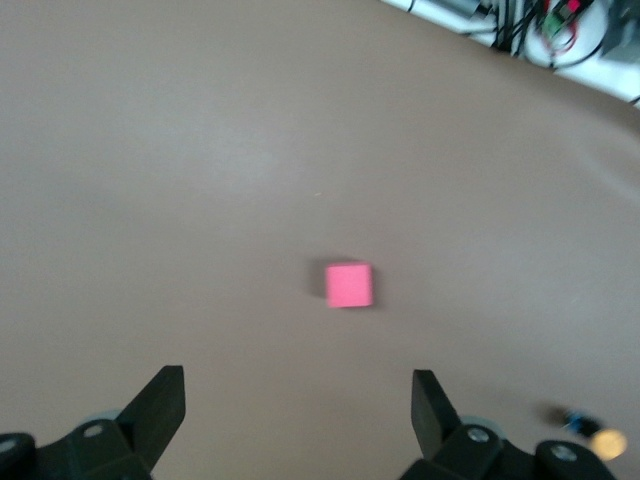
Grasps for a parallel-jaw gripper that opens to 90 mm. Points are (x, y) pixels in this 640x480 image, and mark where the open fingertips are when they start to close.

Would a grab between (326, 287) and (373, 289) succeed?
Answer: Yes

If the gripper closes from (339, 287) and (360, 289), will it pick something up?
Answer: No

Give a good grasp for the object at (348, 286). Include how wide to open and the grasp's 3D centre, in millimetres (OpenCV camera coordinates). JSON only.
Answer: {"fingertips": [[323, 283], [375, 282]], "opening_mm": 80, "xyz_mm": [40, 58, 590]}

